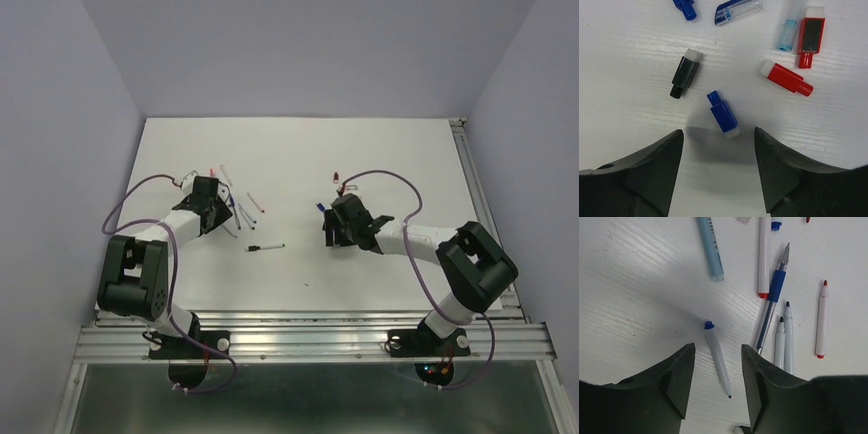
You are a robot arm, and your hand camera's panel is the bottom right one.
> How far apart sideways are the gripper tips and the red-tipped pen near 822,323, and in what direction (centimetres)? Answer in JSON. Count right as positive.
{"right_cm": 11.3}
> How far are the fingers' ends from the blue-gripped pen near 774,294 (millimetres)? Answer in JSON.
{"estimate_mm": 73}
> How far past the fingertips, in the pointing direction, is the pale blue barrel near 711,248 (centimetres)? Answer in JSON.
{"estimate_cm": 5.4}
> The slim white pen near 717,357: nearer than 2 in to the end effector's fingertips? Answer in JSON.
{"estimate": true}
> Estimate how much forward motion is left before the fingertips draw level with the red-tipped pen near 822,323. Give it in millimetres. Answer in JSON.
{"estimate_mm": 43}
